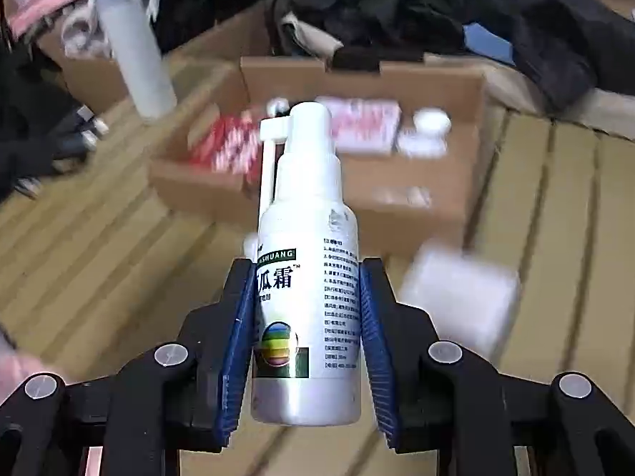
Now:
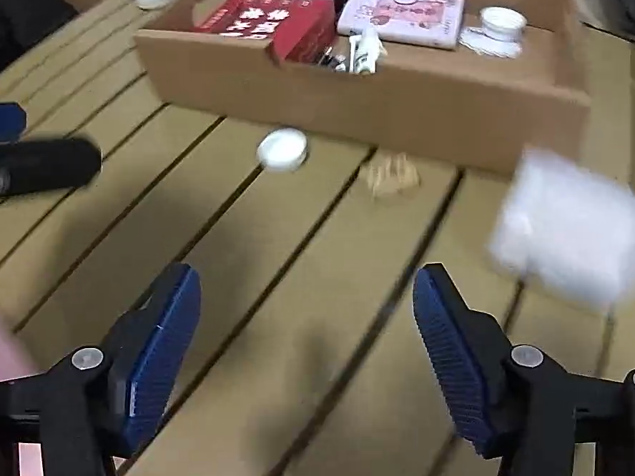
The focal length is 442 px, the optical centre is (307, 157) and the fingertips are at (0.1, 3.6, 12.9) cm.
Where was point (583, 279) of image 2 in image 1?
[465, 332]
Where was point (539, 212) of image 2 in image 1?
[429, 291]
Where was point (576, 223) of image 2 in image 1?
[457, 296]
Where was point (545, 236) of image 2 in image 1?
[434, 305]
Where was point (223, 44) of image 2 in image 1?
[212, 184]
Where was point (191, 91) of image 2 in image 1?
[191, 205]
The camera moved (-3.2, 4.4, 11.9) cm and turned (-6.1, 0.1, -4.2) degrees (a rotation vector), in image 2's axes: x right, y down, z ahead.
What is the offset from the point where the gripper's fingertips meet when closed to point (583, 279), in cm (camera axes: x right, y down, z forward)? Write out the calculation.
Same point in image 1: (465, 332)
Lens distortion: too large to triangulate
Estimated depth ≈ 17.5 cm
Right of the camera ≈ 13.2 cm
Down from the camera ≈ 5.8 cm
Offset = (right, down, depth) - fingertips = (13.2, 5.8, 17.5) - (0.1, 3.6, 12.9) = (13.1, 2.2, 4.6) cm
Would the fingertips close on that exact spot? no
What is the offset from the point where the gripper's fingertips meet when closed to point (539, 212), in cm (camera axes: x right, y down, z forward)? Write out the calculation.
Same point in image 1: (429, 291)
Lens distortion: too large to triangulate
Estimated depth ≈ 19.3 cm
Right of the camera ≈ 11.4 cm
Down from the camera ≈ 2.7 cm
Offset = (right, down, depth) - fingertips = (11.4, 2.7, 19.3) - (0.1, 3.6, 12.9) = (11.3, -0.9, 6.4) cm
Would the fingertips close on that exact spot? no
